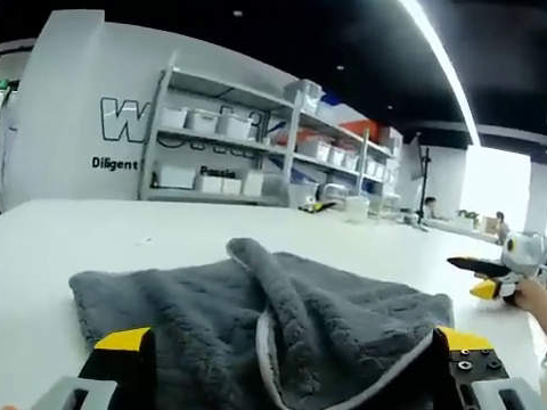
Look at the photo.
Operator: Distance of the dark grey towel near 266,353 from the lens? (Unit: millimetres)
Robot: 112 millimetres
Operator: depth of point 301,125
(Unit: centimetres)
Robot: 345.3 centimetres
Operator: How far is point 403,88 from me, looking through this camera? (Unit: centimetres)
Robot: 320.9 centimetres
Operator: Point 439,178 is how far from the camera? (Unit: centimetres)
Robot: 501.5 centimetres
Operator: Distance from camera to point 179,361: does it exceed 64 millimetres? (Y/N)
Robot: Y
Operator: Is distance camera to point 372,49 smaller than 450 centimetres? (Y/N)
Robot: Y
